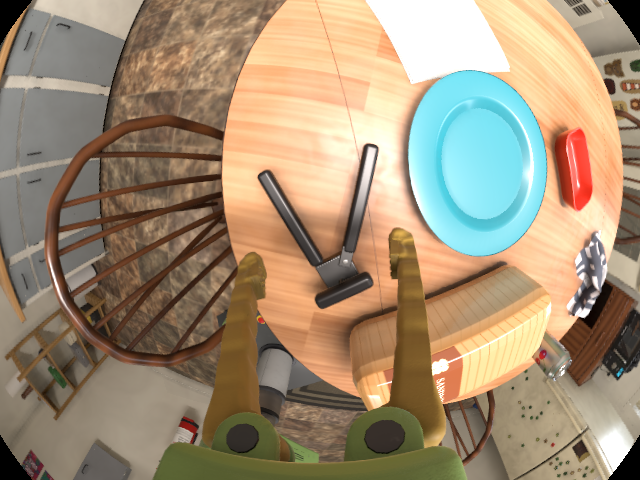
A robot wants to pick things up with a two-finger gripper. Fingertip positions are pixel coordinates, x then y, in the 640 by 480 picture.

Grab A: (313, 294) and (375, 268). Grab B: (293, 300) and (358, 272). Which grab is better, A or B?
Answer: A

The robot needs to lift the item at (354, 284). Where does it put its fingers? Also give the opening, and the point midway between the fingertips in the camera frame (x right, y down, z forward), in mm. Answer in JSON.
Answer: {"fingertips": [[308, 291], [377, 267]], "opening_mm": 87, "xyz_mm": [26, 47, 261]}

